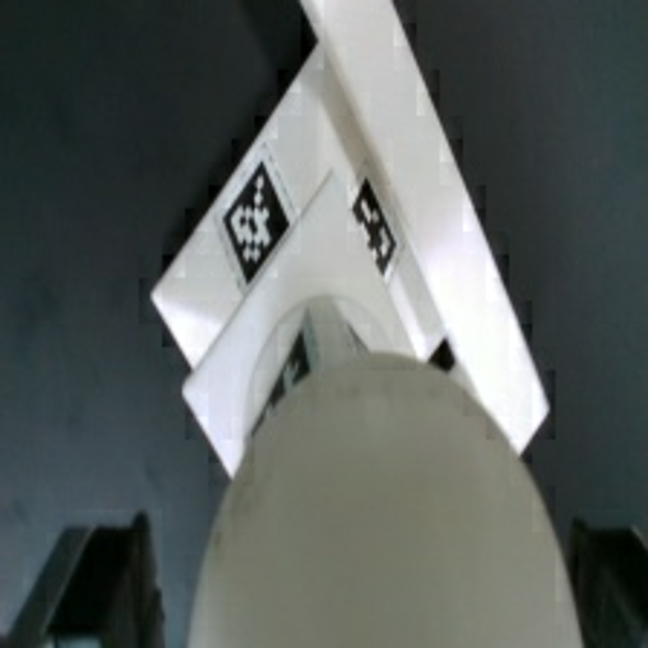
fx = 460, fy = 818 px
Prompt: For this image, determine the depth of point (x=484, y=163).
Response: 19.6 cm

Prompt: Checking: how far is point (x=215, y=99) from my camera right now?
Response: 17.9 cm

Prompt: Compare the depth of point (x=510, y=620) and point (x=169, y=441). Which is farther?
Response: Point (x=169, y=441)

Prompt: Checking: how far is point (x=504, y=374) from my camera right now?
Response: 18.1 cm

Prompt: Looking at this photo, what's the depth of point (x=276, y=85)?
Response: 18.1 cm

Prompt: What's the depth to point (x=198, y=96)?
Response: 17.8 cm

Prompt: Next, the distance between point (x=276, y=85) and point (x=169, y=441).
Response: 9.7 cm

